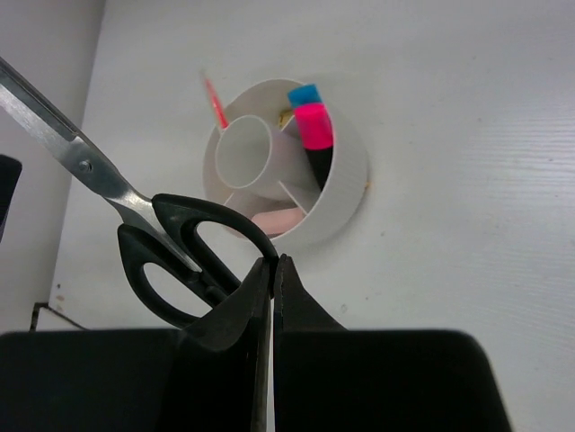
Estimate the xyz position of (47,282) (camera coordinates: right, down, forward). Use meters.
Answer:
(-0.498, 0.131, 0.723)

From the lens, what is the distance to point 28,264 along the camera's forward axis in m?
0.691

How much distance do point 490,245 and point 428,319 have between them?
8.2 cm

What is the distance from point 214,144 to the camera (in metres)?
0.356

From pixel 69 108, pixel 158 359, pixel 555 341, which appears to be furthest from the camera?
pixel 69 108

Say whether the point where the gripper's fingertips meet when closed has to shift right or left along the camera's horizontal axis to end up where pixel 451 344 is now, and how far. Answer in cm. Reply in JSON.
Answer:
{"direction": "right", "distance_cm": 2.0}

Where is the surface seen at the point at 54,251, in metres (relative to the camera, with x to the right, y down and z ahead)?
(-0.484, 0.068, 0.725)

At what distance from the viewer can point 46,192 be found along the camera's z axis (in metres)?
0.699

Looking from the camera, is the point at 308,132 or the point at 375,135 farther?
the point at 375,135

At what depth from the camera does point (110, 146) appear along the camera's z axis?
2.079 ft

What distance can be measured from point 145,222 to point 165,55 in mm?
536

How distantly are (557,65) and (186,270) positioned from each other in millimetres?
320

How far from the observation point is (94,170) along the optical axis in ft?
0.419

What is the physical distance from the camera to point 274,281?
0.116 meters

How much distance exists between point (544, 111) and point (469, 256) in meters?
0.128

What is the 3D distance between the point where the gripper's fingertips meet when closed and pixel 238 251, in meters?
0.296

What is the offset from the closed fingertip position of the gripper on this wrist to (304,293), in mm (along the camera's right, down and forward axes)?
(9, 2, -49)

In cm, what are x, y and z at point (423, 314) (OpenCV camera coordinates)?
(11.8, 8.4, 31.1)

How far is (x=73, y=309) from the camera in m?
0.644

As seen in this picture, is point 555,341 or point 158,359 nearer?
point 158,359

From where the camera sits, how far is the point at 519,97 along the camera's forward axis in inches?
11.38

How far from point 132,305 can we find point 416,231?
0.439 metres

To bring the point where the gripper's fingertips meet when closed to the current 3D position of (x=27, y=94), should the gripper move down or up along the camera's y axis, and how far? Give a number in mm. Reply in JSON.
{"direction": "up", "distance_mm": 60}

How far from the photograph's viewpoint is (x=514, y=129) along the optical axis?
0.946 ft

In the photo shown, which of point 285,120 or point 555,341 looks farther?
point 285,120

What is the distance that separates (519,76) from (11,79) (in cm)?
34.0

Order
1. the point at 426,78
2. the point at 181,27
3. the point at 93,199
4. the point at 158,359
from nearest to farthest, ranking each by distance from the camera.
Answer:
the point at 158,359
the point at 426,78
the point at 181,27
the point at 93,199
